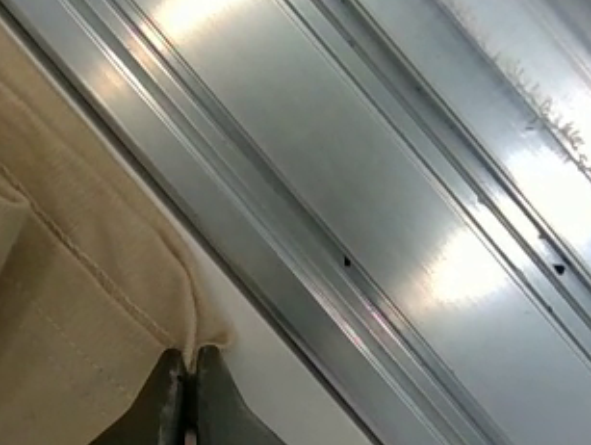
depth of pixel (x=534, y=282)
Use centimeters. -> about 14.3 cm
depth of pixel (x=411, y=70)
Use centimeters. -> about 13.8 cm
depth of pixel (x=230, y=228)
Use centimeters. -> about 14.8 cm
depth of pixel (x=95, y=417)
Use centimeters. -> about 15.6 cm
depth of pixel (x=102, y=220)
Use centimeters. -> about 14.9 cm
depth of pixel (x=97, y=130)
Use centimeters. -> about 14.9 cm
